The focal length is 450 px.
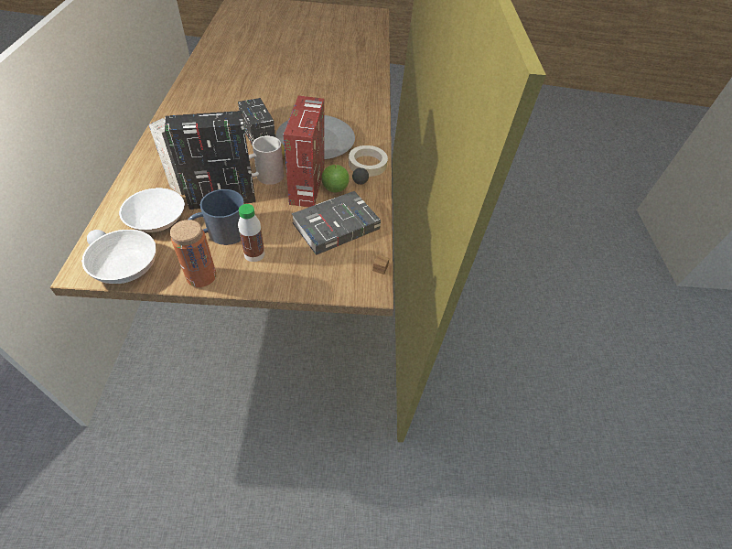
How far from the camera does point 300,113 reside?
3.279 ft

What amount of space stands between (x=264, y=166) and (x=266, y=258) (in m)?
0.258

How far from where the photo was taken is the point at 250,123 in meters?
1.176

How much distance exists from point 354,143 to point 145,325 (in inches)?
42.86

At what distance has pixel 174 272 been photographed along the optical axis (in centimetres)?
94.1

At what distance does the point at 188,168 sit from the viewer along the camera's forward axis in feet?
3.202

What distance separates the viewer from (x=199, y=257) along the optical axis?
0.854 m

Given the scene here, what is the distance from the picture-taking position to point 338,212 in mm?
1048

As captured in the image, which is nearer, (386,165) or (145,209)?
(145,209)

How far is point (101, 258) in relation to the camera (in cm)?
93.3

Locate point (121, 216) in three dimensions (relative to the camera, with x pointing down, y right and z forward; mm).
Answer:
(-127, -537, 979)

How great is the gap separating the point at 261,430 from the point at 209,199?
2.803 feet

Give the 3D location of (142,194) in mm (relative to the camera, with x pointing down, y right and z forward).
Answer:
(-186, -519, 1036)

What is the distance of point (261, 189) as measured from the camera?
3.691 feet

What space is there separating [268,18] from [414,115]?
2.426 ft

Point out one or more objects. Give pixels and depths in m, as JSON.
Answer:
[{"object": "ball", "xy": [360, 176], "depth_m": 1.132}, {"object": "box", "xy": [305, 150], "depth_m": 0.969}, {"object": "book", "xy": [335, 221], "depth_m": 1.028}]

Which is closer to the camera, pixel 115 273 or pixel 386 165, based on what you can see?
pixel 115 273

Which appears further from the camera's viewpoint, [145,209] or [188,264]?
[145,209]
